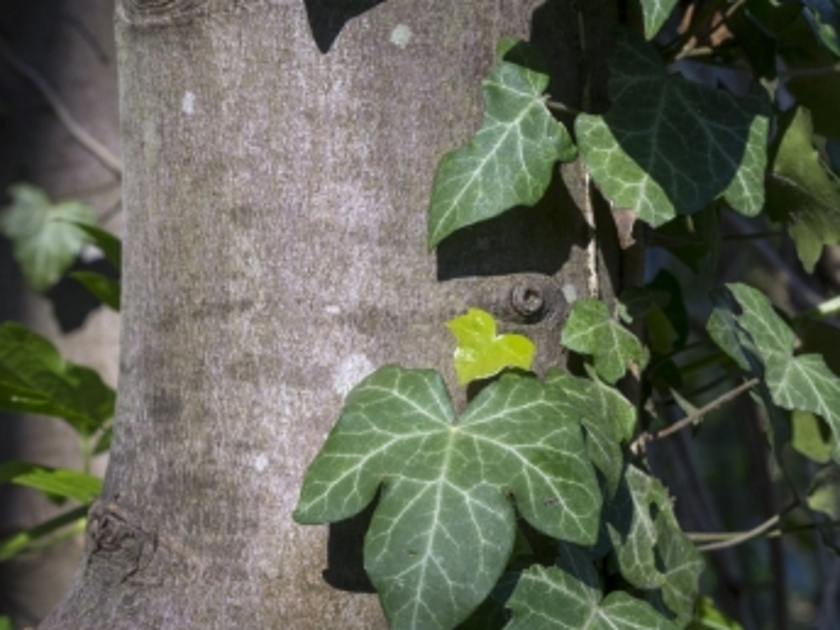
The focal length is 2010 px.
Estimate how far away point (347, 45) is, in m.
0.39
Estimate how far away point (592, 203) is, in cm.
41.3
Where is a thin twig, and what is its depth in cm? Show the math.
Position in the image: (702, 411)
Opposite edges: (650, 440), (758, 382)
Apparent span = √((758 - 650)² + (440 - 382)²) = 123 px
Physical span ≈ 2.6 cm
Depth = focal length × physical span / apparent span = 2010 × 2.6 / 123 = 42.5 cm
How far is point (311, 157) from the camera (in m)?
0.39
